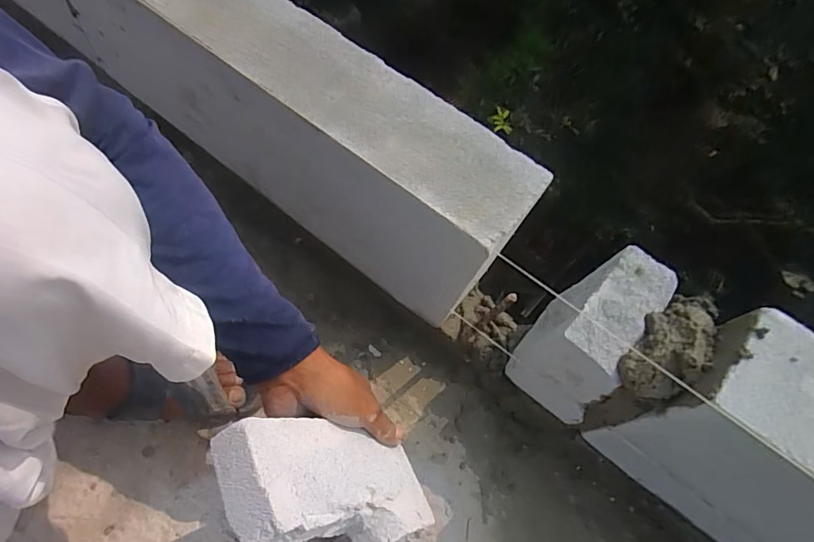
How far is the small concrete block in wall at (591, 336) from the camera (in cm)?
45.1
